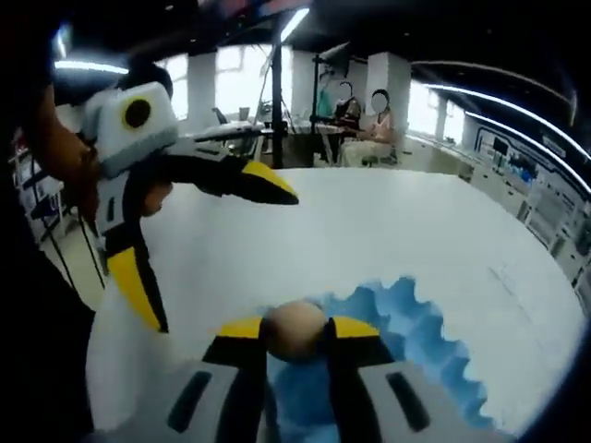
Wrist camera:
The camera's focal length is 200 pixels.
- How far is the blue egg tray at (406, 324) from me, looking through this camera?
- About 11.5 cm from the camera.
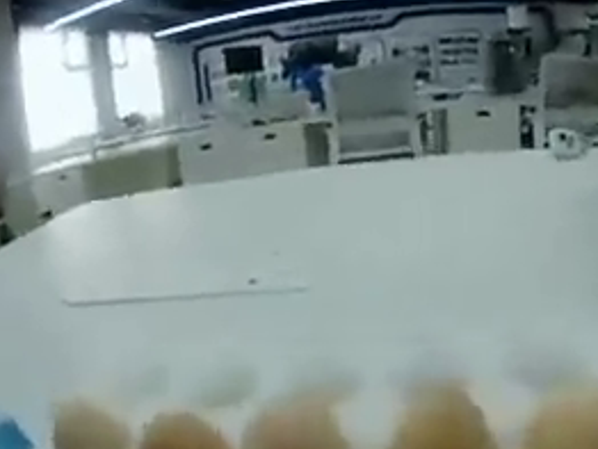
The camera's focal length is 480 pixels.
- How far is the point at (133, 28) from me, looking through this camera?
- About 630.3 cm from the camera.
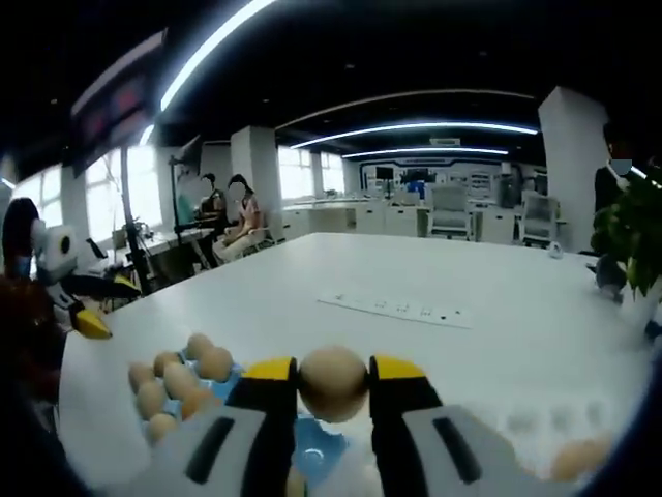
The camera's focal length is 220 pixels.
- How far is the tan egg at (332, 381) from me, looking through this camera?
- About 9.0 cm from the camera.
